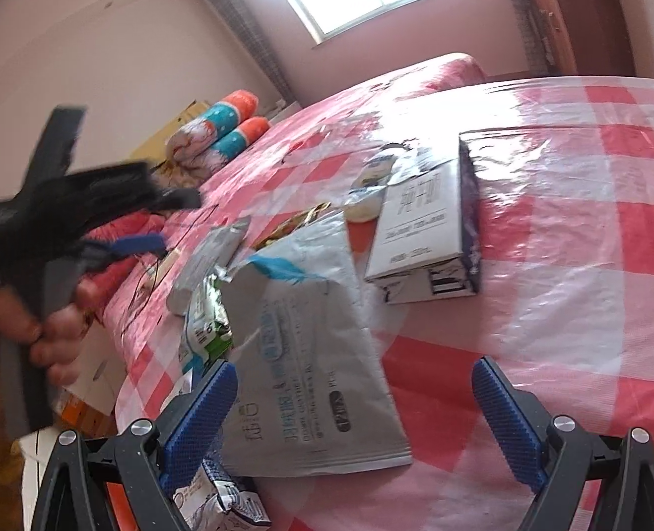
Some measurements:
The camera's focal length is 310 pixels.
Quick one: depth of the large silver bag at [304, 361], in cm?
13.1
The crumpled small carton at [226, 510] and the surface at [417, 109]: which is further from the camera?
surface at [417, 109]
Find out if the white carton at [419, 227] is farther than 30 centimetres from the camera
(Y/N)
N.
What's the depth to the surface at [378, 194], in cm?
22.9
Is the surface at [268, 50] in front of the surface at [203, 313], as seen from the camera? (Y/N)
N.
